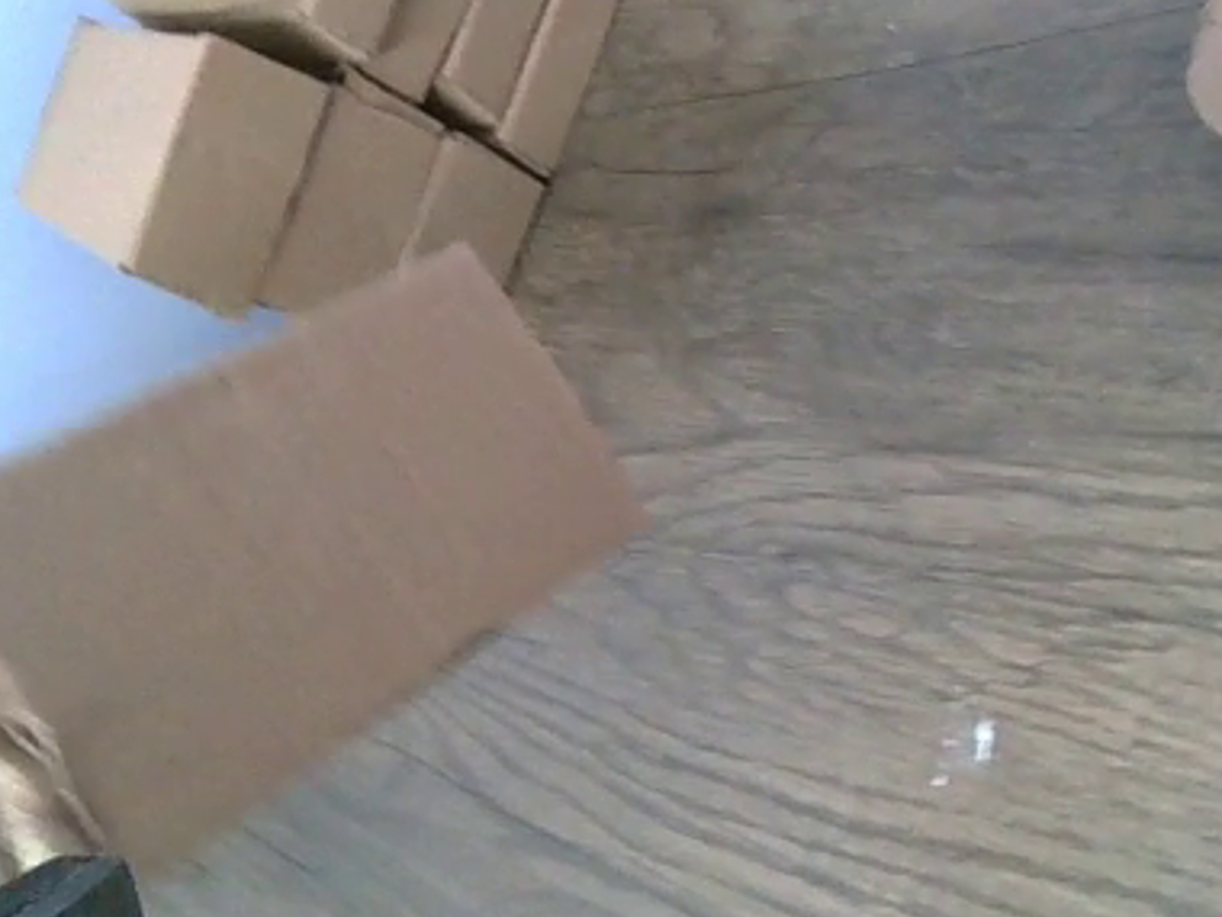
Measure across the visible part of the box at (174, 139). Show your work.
Real span: about 8.9 cm
Edge pixels: (126, 269), (213, 37)
Span in pixels = sqrt((213 - 126)^2 + (269 - 37)^2) = 248 px
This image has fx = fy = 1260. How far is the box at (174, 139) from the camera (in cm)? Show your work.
Distance from the camera = focal length * real span / span in pixels = 1260 * 8.9 / 248 = 45.2 cm
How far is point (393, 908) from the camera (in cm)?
50.0
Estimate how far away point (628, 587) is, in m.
0.457
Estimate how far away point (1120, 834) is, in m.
0.311
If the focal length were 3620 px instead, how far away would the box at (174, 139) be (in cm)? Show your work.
Distance from the camera = focal length * real span / span in pixels = 3620 * 8.9 / 248 = 129.9 cm
